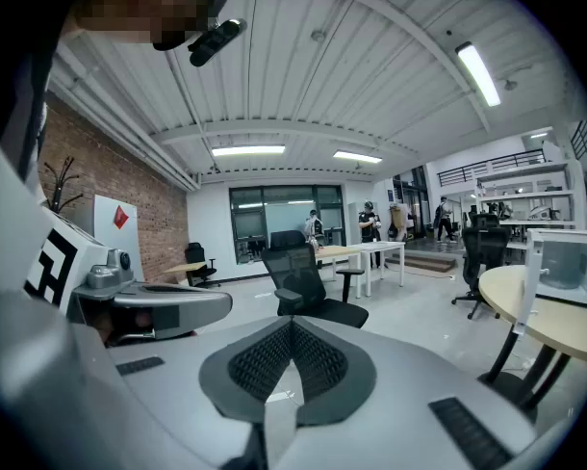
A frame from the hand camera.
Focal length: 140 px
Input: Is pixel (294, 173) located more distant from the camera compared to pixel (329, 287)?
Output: yes
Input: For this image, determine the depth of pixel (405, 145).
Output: approx. 8.8 ft
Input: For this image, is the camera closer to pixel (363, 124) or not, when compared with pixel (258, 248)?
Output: yes
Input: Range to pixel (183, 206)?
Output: approx. 10.5 ft
